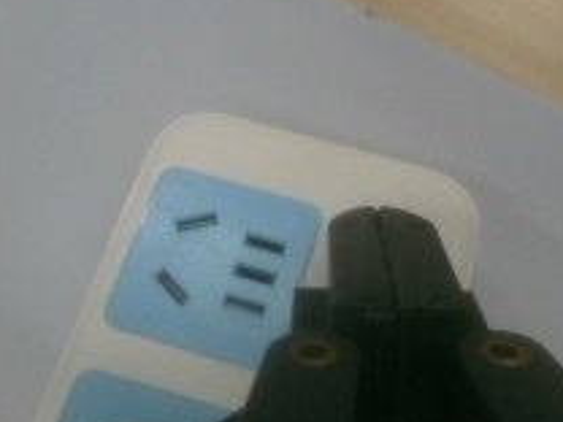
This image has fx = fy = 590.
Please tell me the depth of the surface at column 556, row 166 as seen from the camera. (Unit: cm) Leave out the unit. 15
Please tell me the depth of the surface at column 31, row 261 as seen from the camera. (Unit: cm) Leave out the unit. 15
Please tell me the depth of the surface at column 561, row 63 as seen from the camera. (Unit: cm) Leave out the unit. 19
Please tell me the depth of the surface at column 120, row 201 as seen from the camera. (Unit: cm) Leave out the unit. 15
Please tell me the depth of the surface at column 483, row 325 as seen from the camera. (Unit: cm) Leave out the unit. 8
